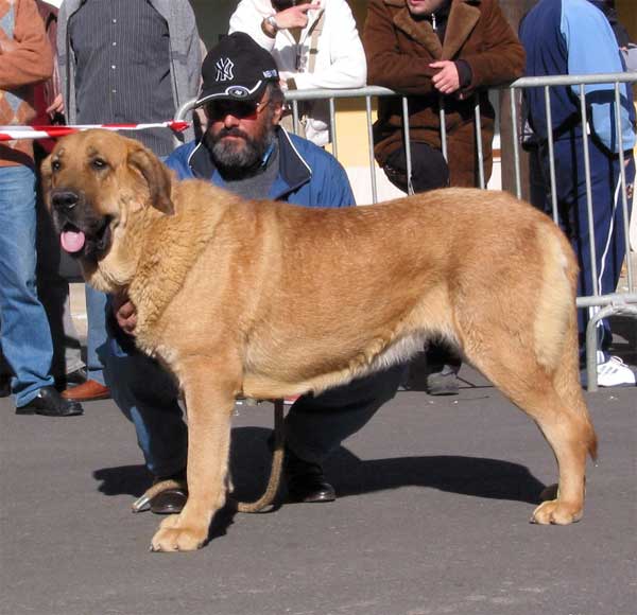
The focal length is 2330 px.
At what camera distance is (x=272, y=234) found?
9097mm

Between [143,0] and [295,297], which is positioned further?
[143,0]

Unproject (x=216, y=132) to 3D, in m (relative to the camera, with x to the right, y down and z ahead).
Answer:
(-0.44, -0.75, 9.98)

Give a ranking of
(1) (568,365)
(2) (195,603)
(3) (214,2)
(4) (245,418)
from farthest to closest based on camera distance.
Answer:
(3) (214,2) → (4) (245,418) → (1) (568,365) → (2) (195,603)

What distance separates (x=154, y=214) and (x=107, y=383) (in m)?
1.50

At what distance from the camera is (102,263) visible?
8836mm

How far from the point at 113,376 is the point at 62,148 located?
56.5 inches

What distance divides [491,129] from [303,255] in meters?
5.21

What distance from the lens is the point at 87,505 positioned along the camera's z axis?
1016 cm

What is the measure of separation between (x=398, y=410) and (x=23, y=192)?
2493 mm

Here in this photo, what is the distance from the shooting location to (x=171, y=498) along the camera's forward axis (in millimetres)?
9785

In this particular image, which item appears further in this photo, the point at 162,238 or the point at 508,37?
the point at 508,37

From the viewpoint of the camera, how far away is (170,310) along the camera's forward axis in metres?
8.79

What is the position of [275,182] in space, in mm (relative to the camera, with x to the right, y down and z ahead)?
(-189, -548, 10232)

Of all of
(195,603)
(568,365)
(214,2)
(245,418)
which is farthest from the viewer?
(214,2)

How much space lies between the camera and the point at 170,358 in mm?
8815

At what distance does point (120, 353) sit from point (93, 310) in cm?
406

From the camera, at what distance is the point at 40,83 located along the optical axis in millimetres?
13498

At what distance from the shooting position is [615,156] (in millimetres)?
14316

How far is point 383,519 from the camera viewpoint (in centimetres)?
953

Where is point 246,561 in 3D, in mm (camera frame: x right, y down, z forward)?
(-264, 938, 8602)

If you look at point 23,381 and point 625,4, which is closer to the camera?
point 23,381

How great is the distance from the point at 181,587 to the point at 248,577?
0.30 meters
